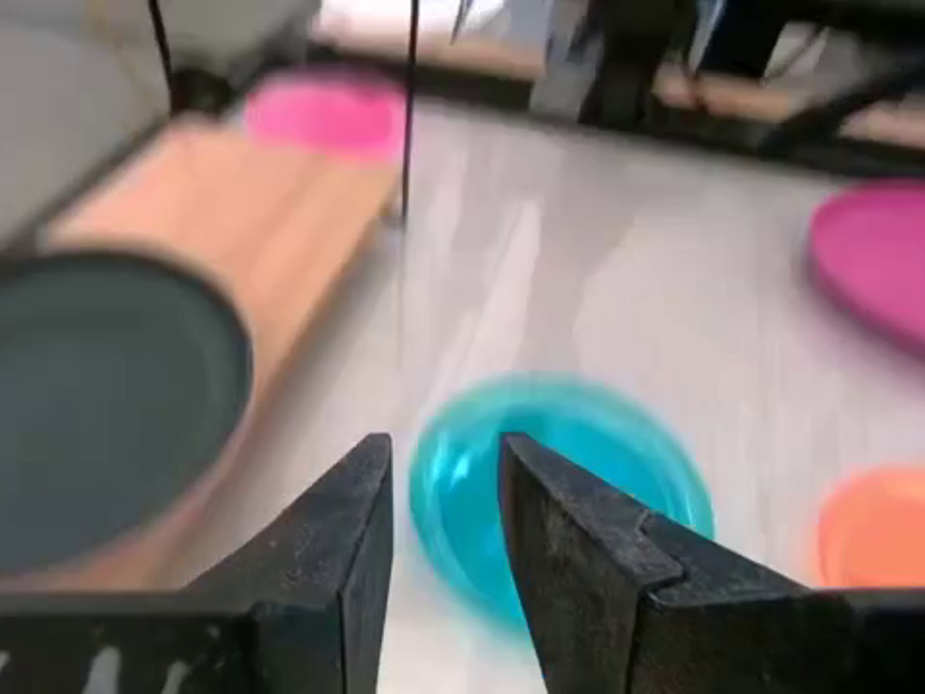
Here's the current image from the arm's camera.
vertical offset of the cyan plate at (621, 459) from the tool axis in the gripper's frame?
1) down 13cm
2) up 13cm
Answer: 1
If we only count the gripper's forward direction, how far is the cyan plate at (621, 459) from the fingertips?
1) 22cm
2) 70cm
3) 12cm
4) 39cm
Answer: 1
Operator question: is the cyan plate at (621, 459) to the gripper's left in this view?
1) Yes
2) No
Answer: 2
